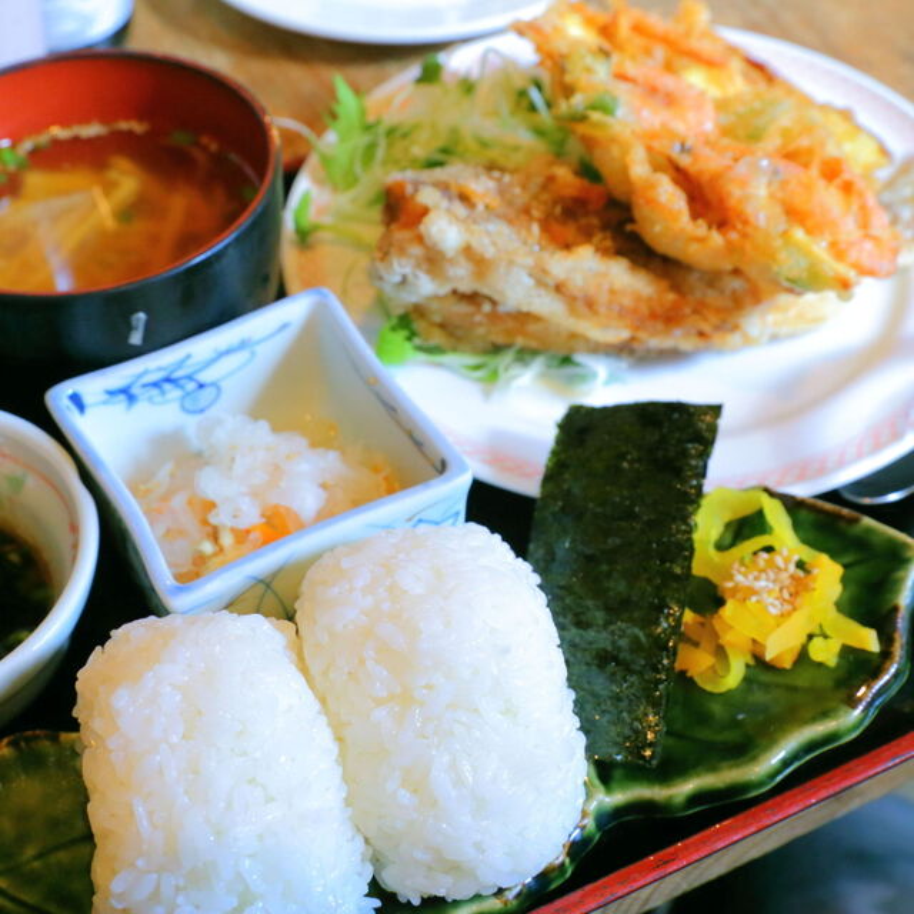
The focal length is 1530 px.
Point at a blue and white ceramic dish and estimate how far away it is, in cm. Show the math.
Position in the image: (269, 389)
Edge pixels: (69, 440), (443, 440)
Apparent size = 443 - 69 = 374 px
Actual size ≈ 8.9 cm
Depth = focal length · actual size / apparent size = 1530 · 8.9 / 374 = 36.4 cm
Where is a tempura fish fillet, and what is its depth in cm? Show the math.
Position in the image: (556, 270)
Edge pixels: (384, 232), (813, 326)
Apparent size = √((813 - 384)² + (326 - 232)²) = 439 px
Actual size ≈ 11.9 cm
Depth = focal length · actual size / apparent size = 1530 · 11.9 / 439 = 41.5 cm
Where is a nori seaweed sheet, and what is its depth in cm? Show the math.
Position in the image: (621, 560)
Edge pixels: (610, 760), (633, 403)
Apparent size = √((633 - 610)² + (760 - 403)²) = 358 px
Actual size ≈ 8.3 cm
Depth = focal length · actual size / apparent size = 1530 · 8.3 / 358 = 35.5 cm
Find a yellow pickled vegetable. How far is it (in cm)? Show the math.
Position in the image: (763, 597)
Edge pixels: (730, 489), (783, 667)
Apparent size = √((783 - 730)² + (667 - 489)²) = 186 px
Actual size ≈ 4.3 cm
Depth = focal length · actual size / apparent size = 1530 · 4.3 / 186 = 35.4 cm
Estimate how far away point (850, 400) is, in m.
0.413
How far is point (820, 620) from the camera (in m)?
0.355
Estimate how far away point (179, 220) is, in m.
0.403
